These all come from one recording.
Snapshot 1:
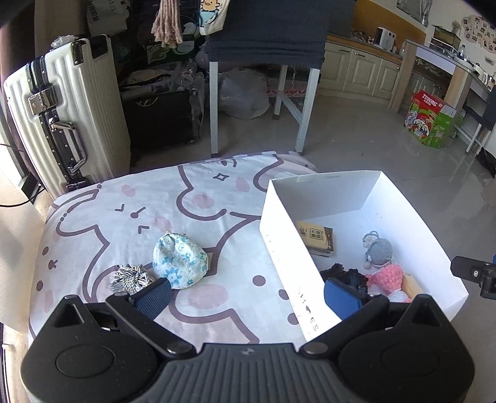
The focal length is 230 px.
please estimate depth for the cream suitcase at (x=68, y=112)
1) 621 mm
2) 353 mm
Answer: 2)
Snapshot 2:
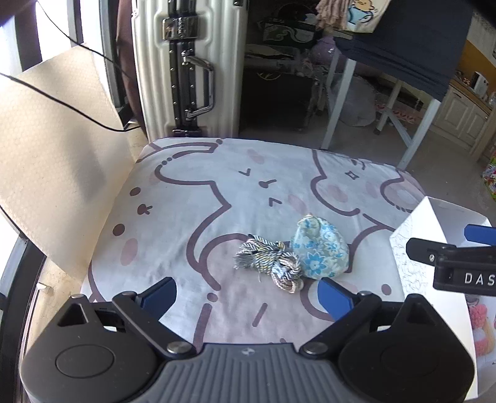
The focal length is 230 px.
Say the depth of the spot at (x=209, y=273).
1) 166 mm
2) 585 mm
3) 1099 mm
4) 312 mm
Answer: 4)
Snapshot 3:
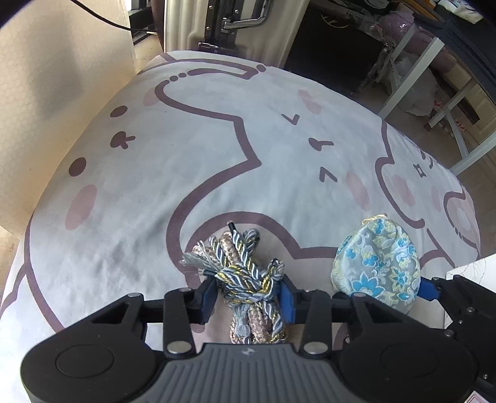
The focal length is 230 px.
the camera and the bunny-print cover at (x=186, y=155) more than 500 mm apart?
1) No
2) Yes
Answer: 1)
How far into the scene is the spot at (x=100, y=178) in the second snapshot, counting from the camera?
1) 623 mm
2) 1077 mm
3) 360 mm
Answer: 3)
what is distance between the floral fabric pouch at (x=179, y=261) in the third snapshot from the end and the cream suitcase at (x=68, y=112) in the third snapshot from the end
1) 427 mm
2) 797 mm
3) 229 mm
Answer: 1)
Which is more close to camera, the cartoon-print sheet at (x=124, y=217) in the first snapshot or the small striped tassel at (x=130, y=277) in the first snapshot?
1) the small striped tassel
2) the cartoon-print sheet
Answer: 1)
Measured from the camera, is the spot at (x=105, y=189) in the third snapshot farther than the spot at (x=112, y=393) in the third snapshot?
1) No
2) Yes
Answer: 2)
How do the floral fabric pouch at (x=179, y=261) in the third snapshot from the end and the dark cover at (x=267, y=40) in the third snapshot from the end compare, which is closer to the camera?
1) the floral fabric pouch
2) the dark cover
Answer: 1)
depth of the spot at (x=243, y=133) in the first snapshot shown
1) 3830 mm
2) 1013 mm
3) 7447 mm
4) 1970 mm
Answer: 2)
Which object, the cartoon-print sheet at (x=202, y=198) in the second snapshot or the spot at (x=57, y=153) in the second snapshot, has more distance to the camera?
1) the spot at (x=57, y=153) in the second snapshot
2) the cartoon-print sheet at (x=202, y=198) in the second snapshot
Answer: 2)
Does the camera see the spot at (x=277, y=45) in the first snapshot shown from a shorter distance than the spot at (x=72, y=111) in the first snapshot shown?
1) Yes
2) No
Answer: 2)
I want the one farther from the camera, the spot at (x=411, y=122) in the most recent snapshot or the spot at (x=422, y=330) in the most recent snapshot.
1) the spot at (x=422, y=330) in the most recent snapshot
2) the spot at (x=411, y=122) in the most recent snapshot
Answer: 2)
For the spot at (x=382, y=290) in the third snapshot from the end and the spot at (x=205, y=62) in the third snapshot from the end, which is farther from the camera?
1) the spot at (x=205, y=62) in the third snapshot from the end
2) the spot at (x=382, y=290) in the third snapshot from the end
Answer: 1)
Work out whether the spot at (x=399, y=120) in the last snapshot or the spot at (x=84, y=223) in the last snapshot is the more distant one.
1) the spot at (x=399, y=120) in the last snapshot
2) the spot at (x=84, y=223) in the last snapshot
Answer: 1)
